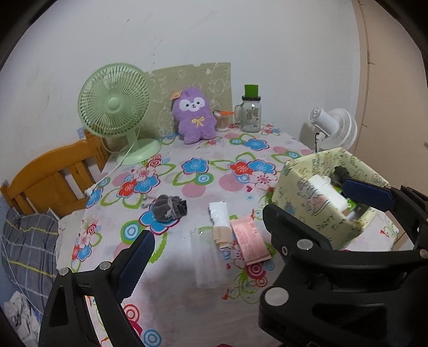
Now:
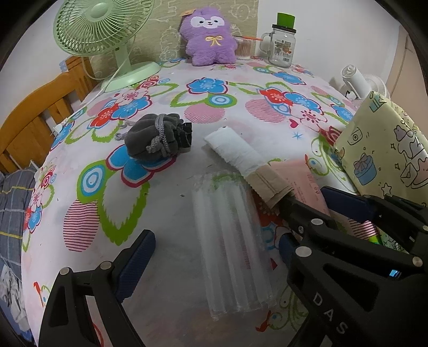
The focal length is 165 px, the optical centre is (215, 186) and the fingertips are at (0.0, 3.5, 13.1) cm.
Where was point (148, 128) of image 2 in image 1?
[164, 205]
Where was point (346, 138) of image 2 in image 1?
[277, 194]
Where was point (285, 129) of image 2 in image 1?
[242, 194]
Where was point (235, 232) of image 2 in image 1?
[209, 253]
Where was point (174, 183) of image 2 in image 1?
[180, 232]
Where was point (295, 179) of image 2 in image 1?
[242, 227]
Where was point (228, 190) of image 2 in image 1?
[207, 234]
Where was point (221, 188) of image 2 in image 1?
[203, 233]
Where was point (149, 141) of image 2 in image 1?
[165, 212]
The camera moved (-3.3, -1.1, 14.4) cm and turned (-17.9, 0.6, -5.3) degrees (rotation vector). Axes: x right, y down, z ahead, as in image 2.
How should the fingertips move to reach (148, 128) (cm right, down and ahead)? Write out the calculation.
Match in image 1: (164, 205)
Lens distortion: too large to triangulate
Depth: about 12.8 cm
Right of the camera: about -5.9 cm
Down from the camera: about -5.1 cm
Offset = (right, down, depth) - fingertips = (-5.9, -5.1, 12.8) - (0.0, 3.5, 13.1) = (-5.9, -8.6, -0.3) cm
Between the fingers? no
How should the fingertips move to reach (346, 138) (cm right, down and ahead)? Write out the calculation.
Match in image 1: (277, 194)
Lens distortion: too large to triangulate
Depth: about 13.0 cm
Right of the camera: about 14.1 cm
Down from the camera: about -5.2 cm
Offset = (right, down, depth) - fingertips = (14.1, -5.2, 13.0) - (0.0, 3.5, 13.1) = (14.1, -8.7, -0.1) cm
Between the fingers? no
